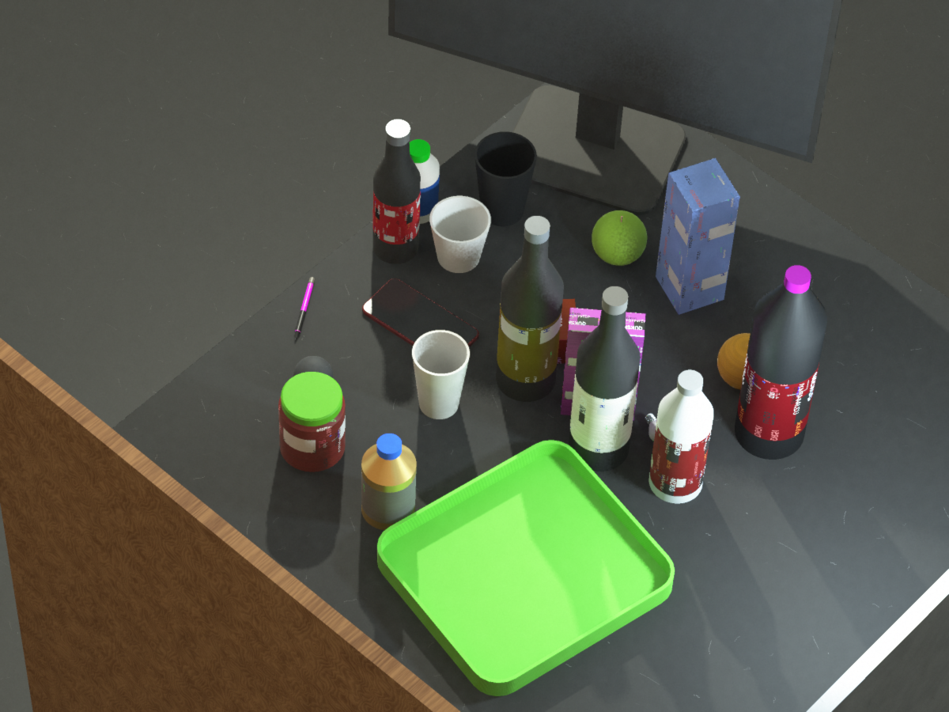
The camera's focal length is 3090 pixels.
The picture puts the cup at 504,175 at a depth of 4.07 m.
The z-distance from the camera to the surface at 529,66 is 4.06 m.
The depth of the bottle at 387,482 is 3.69 m.
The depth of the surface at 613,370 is 3.67 m.
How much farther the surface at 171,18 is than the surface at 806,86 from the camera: 1.39 m.
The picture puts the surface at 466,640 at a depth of 3.67 m.
